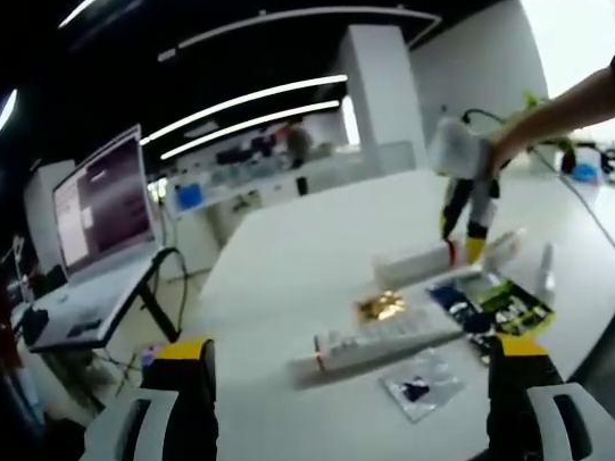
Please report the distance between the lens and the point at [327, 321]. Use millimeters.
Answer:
The camera is 303 mm from the point at [327, 321].
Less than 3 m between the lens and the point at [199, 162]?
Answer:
No.
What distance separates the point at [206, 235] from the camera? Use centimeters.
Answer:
That's 263.6 cm.
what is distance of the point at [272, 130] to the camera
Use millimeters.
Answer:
About 4792 mm.
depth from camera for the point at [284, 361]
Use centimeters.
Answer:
Around 25.5 cm.
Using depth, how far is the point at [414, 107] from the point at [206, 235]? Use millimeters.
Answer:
Somewhere around 2904 mm.
